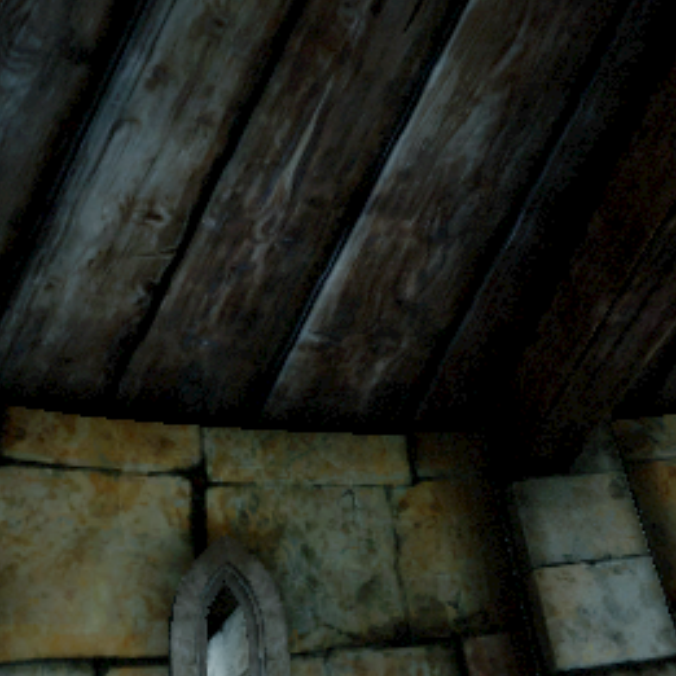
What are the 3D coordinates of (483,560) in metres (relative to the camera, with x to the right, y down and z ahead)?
(0.55, 0.84, 3.00)

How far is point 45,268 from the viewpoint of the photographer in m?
2.28

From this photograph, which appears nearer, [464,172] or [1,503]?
[464,172]

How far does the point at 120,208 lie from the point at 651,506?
229cm

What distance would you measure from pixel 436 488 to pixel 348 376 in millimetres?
626

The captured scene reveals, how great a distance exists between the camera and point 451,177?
2141 mm

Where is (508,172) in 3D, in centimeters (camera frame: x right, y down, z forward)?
(45, -42, 214)

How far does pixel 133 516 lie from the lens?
108 inches

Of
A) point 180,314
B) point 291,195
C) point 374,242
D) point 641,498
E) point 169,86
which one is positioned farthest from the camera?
point 641,498

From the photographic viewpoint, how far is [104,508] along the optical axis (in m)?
2.73

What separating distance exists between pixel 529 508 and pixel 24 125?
2.08m

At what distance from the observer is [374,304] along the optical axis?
255 centimetres

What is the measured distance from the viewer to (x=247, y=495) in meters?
2.94

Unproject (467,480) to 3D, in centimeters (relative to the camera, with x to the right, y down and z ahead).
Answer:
(52, 56, 319)

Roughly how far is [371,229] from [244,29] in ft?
2.21

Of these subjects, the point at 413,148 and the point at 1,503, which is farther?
the point at 1,503

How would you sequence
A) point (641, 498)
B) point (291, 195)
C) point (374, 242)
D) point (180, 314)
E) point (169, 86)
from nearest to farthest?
1. point (169, 86)
2. point (291, 195)
3. point (374, 242)
4. point (180, 314)
5. point (641, 498)

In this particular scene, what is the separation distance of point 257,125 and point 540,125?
676 mm

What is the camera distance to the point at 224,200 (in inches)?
84.1

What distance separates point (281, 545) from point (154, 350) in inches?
31.5

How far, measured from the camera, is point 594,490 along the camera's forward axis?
3.07m

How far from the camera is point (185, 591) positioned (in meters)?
2.62

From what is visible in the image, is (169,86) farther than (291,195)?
No
